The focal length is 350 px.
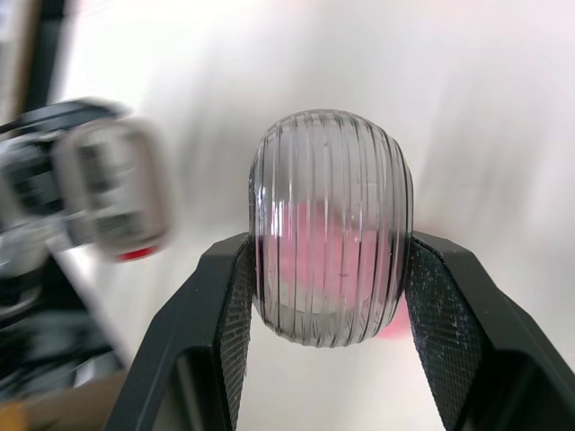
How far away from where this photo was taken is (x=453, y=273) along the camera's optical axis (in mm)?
69

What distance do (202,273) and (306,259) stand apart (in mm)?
26

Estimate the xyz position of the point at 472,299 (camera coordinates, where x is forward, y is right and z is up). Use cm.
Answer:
(6.3, 3.3, -1.5)

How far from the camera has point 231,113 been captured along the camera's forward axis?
10.76 inches

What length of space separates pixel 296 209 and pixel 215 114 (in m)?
0.229

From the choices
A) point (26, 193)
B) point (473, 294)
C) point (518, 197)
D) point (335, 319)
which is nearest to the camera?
point (473, 294)

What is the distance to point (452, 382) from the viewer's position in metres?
0.068

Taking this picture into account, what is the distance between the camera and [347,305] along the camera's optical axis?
8.9 centimetres

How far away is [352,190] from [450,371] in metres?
0.043

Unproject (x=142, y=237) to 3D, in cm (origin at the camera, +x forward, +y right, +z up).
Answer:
(16.5, -6.9, -1.0)

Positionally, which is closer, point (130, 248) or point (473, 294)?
point (473, 294)

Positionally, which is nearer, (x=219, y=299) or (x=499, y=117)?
(x=219, y=299)

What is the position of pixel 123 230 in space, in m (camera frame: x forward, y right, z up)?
(0.161, -0.077, -0.006)

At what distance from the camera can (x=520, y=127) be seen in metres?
0.137

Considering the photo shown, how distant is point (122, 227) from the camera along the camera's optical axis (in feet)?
0.528

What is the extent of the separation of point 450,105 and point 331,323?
0.121 m

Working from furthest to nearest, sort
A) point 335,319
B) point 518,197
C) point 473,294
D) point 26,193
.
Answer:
point 26,193
point 518,197
point 335,319
point 473,294

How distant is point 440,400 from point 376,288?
27 mm

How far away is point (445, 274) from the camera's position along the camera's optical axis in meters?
0.070

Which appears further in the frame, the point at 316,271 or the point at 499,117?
the point at 499,117

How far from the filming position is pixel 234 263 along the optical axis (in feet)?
0.252

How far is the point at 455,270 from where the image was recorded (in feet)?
0.228
